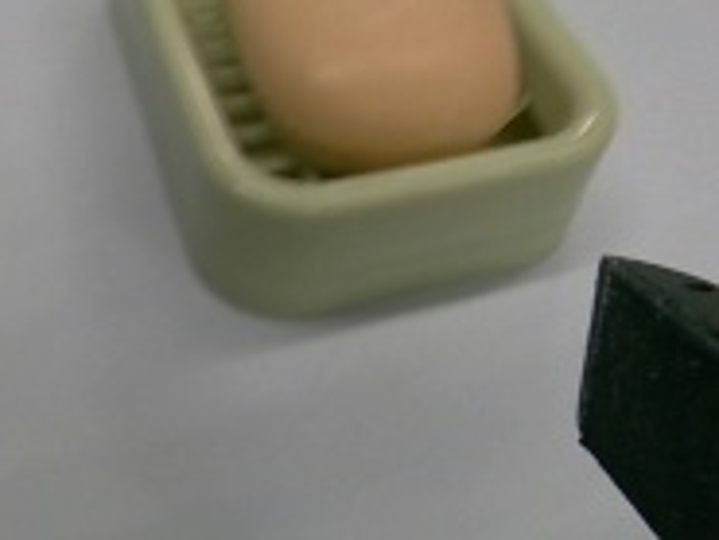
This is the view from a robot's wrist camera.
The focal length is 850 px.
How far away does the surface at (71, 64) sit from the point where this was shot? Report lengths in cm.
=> 20.8
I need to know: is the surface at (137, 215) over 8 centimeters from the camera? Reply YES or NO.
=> YES
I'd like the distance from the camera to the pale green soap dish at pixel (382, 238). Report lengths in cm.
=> 16.3
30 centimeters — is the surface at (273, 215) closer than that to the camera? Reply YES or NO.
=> YES
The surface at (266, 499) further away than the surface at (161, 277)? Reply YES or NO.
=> NO
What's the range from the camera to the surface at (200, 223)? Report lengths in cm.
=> 16.8
